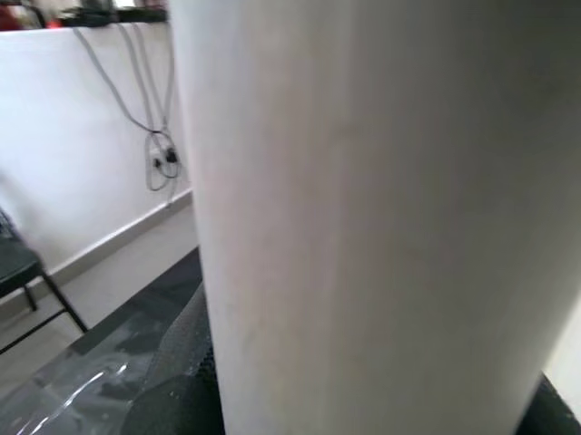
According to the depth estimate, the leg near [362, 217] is 4.8 centimeters from the camera.
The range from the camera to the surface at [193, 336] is 7.0 centimeters.
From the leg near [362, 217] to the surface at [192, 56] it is 3.2 centimeters.
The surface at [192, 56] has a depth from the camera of 5.1 centimeters.
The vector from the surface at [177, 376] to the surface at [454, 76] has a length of 6.3 centimeters.
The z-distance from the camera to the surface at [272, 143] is 4.9 centimeters.
